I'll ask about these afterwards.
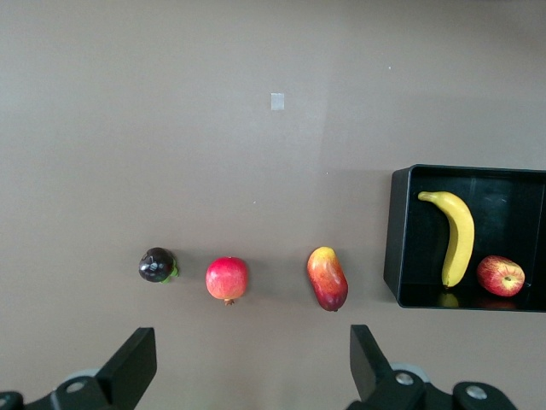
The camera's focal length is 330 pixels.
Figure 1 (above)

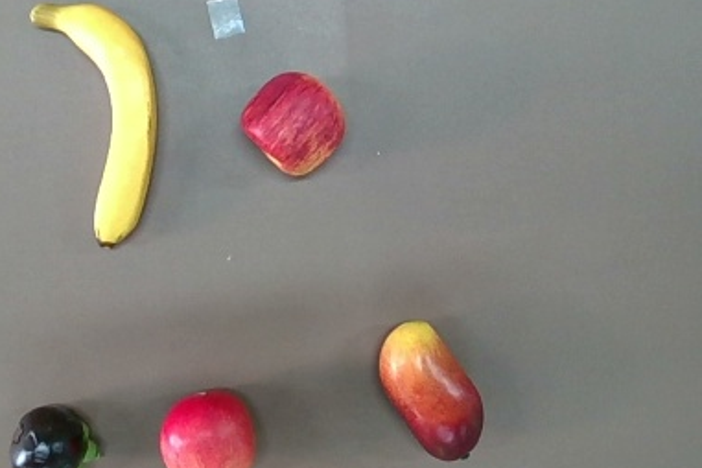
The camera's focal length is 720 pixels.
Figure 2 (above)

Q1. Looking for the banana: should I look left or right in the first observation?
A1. right

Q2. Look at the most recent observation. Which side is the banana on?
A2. left

